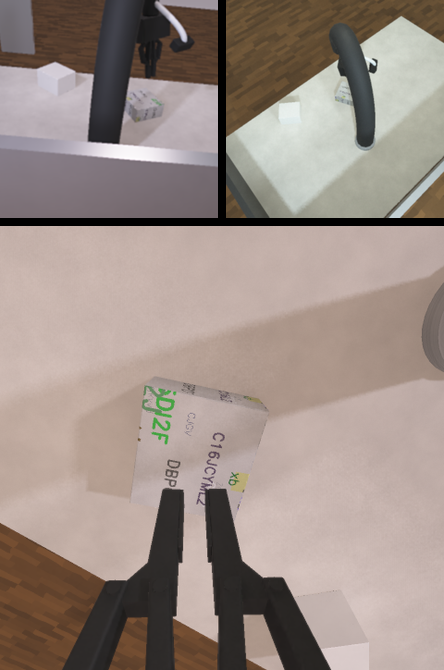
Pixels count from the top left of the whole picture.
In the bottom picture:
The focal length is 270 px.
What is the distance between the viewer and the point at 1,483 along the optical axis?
0.263 m

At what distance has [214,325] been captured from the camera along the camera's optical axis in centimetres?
22.0

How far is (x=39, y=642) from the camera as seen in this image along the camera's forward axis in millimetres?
1430

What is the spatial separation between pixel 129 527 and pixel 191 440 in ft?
0.487

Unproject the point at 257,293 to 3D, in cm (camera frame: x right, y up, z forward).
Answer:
(2.7, 12.0, 21.4)

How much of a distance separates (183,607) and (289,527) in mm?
177

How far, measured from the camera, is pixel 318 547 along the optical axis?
321mm

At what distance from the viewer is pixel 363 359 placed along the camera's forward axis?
0.789 ft

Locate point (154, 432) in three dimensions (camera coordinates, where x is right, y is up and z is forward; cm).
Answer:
(-5.2, 1.2, 20.5)

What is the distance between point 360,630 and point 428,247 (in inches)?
13.93

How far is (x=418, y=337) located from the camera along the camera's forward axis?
23.7 centimetres

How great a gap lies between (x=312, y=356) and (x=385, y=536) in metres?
0.222

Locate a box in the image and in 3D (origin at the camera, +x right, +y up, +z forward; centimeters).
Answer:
[195,444], at (-2.1, 0.3, 21.1)

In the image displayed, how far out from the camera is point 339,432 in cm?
26.6

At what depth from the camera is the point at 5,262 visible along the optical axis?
191mm
